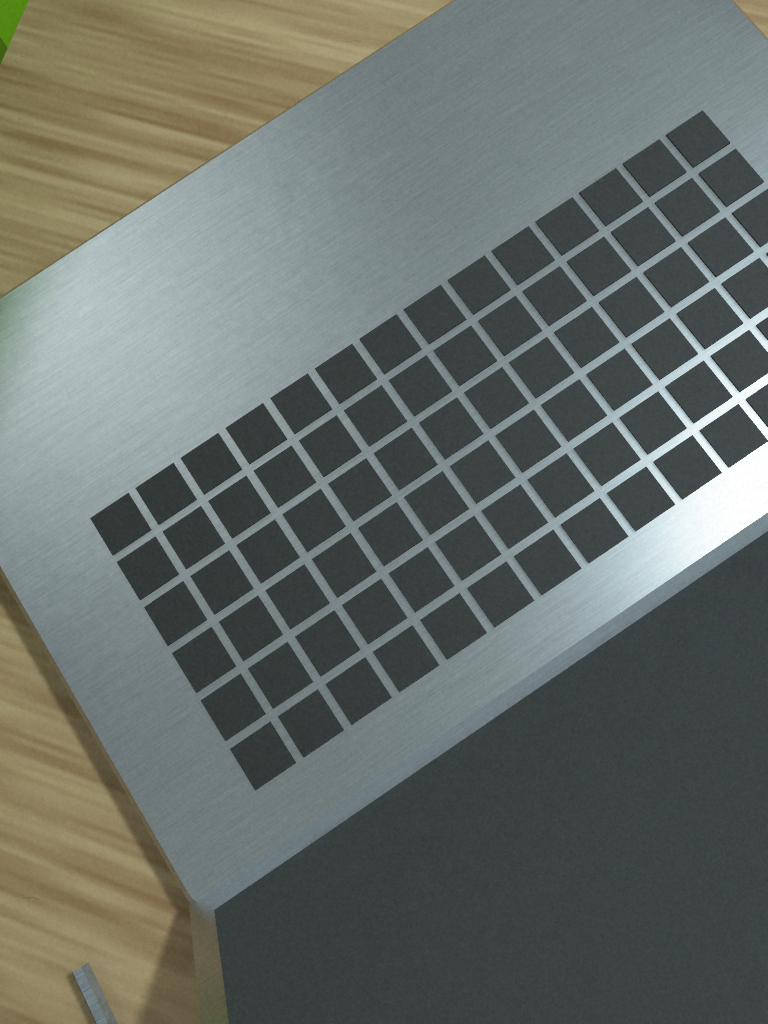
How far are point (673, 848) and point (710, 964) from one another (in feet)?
0.113

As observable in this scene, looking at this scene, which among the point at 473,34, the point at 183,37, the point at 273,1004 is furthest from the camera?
the point at 183,37

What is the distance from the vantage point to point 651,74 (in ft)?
1.286

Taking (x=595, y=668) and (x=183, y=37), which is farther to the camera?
(x=183, y=37)

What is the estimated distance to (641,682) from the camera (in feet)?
1.038

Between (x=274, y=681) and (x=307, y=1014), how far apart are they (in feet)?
0.361

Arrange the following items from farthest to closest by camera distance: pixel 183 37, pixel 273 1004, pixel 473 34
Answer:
pixel 183 37 → pixel 473 34 → pixel 273 1004

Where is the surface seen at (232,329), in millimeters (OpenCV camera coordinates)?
(-55, -66, 387)

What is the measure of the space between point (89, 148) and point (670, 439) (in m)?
0.251

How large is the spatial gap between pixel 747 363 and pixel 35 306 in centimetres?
25.6

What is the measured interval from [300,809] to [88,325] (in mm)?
189

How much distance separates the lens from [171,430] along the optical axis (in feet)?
1.252

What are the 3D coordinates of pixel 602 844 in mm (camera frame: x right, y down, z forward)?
(55, 84, 272)

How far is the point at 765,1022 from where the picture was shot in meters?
0.210

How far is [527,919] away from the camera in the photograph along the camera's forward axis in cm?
26.5

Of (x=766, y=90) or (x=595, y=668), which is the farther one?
(x=766, y=90)

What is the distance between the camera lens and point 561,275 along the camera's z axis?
0.378 metres

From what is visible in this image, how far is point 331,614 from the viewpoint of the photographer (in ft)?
1.184

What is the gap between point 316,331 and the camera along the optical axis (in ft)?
1.260

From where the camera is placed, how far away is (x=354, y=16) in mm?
423

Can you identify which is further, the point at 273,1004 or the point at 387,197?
the point at 387,197

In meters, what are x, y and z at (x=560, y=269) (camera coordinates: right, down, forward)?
(0.062, -0.086, 0.379)

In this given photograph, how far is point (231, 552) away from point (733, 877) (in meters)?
0.196
